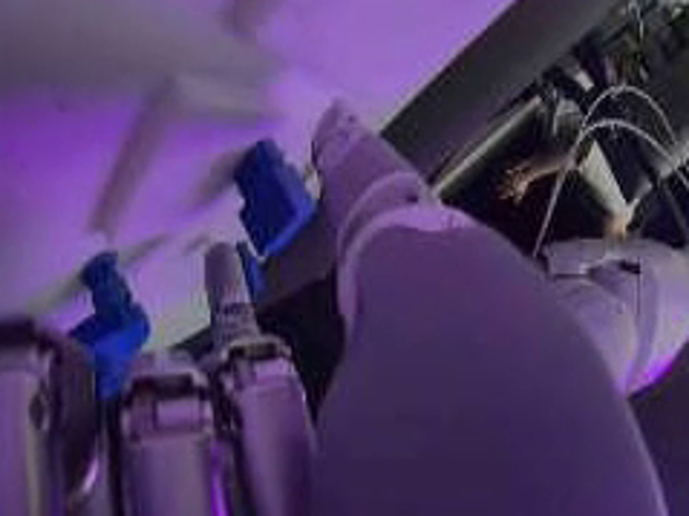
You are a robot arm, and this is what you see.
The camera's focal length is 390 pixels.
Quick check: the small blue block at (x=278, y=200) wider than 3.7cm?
no
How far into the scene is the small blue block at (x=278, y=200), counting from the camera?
Approximately 12.2cm.
